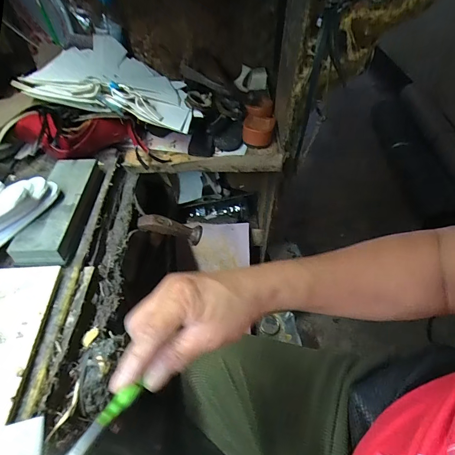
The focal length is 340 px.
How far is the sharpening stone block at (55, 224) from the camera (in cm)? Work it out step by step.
Endpoints: (93, 159), (31, 266)
Actual span: about 17.1 cm
Apparent span = sqrt((93 - 31)^2 + (266 - 159)^2) = 124 px
Depth = focal length * actual span / apparent span = 340 * 17.1 / 124 = 46.9 cm
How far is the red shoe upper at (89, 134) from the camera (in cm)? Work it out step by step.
Endpoints: (13, 130), (145, 143)
Actual span: about 21.7 cm
Apparent span = sqrt((145 - 13)^2 + (143 - 130)^2) = 133 px
Depth = focal length * actual span / apparent span = 340 * 21.7 / 133 = 55.5 cm
